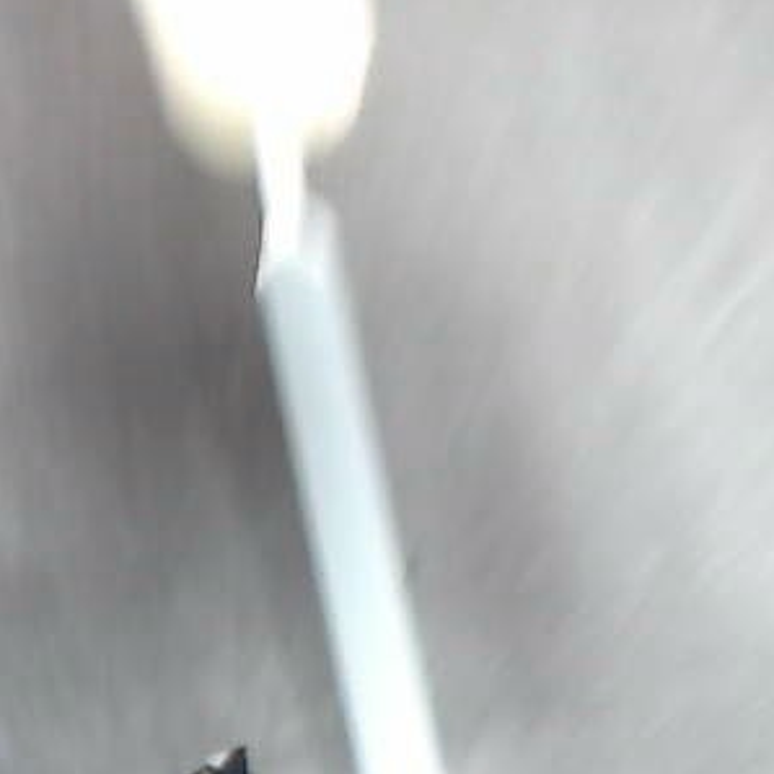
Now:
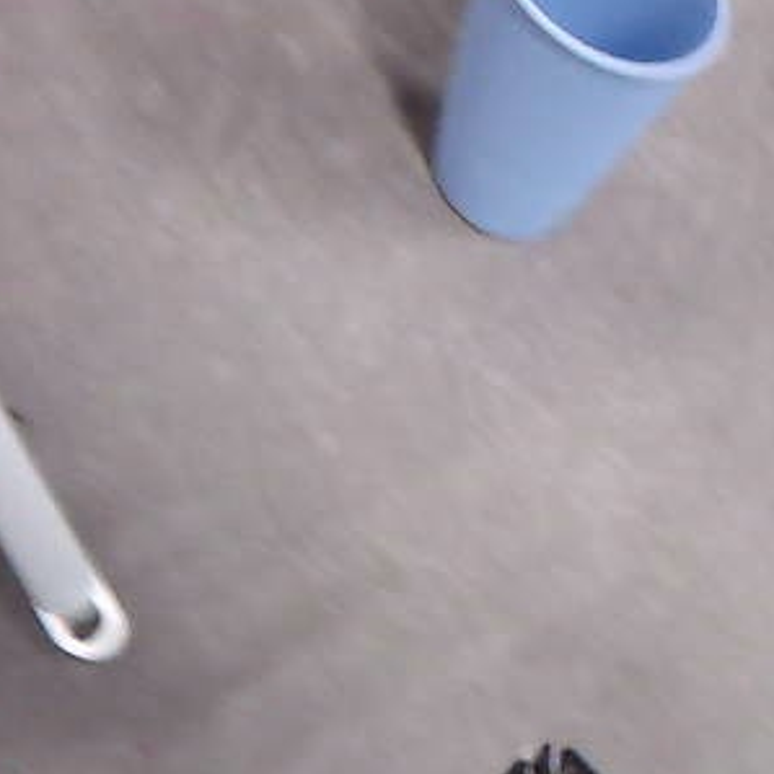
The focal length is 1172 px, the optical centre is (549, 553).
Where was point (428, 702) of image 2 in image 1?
out of view
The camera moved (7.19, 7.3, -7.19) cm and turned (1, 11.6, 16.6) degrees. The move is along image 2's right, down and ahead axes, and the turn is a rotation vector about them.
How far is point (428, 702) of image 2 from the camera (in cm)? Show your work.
Same point in image 1: out of view, so can't triangulate
Depth by eye: about 38.1 cm
